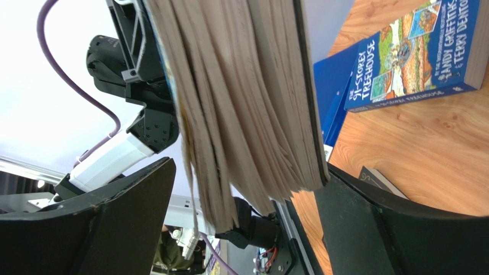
Report fingertip-to-bright cartoon book at 421,62 range.
302 mm
left or right for the dark blue-grey book at 372,177
right
I need the approach-axis distance from the fingertips to the dark blue-grey book at 372,177.
89 mm
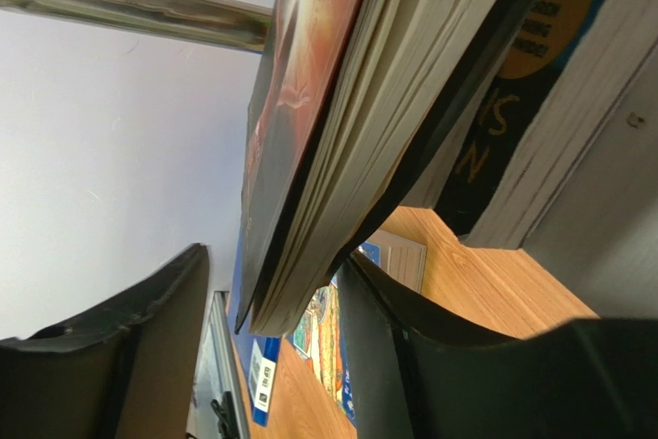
Report fingertip-to-blue book at 259,348 range.
408 mm
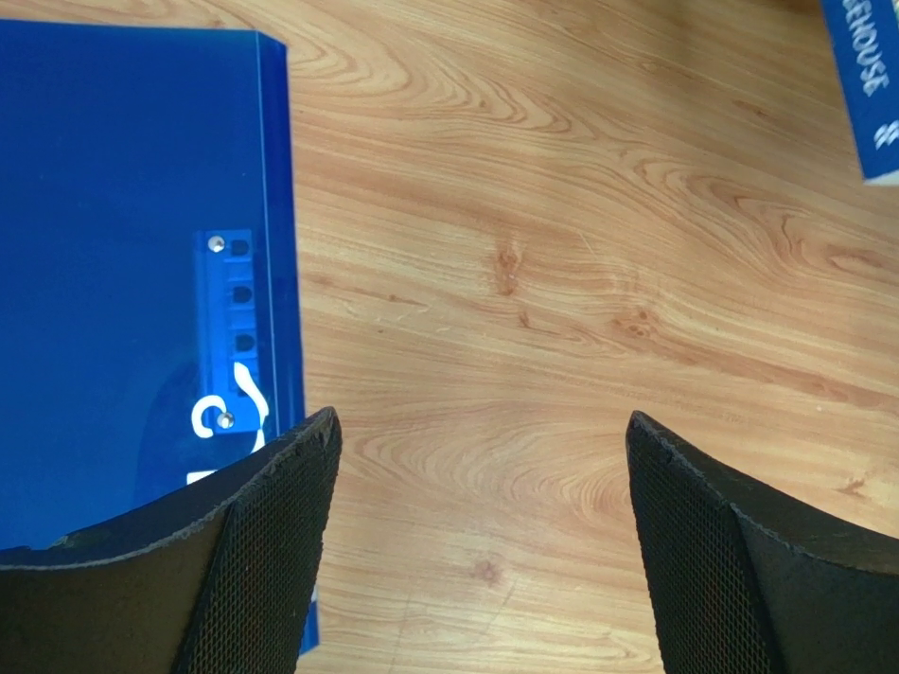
Report fingertip-to-glossy blue book at 87,363 range.
228 mm
